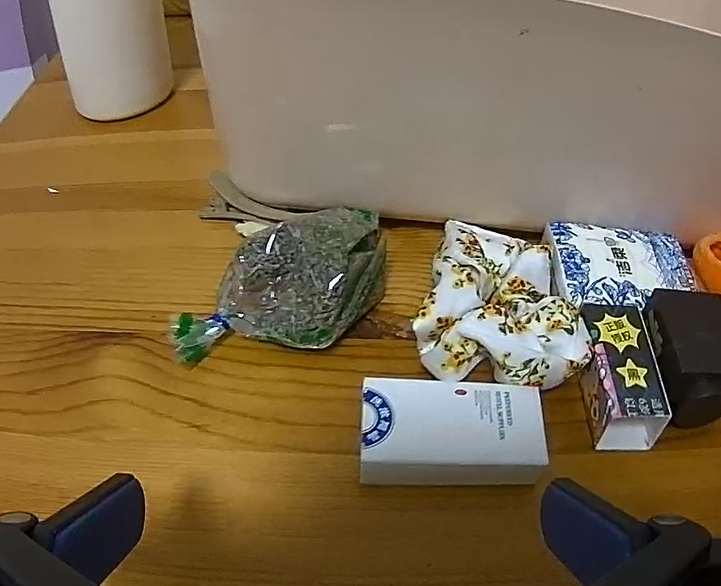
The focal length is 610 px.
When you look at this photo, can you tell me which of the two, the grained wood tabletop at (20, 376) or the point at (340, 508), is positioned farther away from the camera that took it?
The more distant is the grained wood tabletop at (20, 376).
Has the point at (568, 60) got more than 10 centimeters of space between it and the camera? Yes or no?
Yes
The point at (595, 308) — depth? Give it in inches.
8.4 inches or so.
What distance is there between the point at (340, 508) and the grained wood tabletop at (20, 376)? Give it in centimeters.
Somewhere around 13.7 centimeters.
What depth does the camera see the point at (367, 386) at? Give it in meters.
0.198 meters, roughly.
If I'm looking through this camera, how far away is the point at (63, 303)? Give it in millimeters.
238 millimeters or so.
